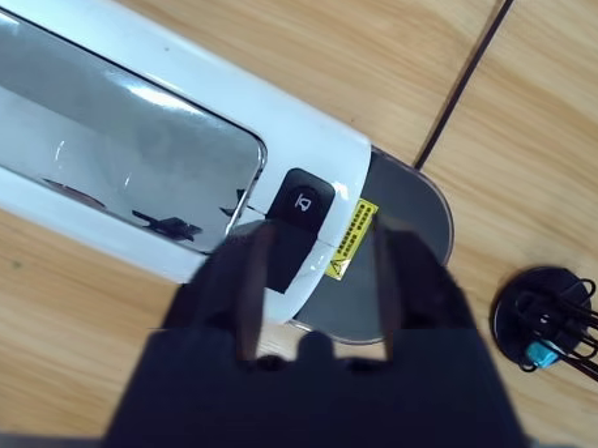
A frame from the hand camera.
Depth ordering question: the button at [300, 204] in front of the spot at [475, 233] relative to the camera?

Yep

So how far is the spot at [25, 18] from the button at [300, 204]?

11.5 cm

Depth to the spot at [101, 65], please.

14.3 cm

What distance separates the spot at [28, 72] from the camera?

14.0 cm

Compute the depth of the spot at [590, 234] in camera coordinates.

39.1 cm

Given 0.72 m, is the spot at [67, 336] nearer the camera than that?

Yep

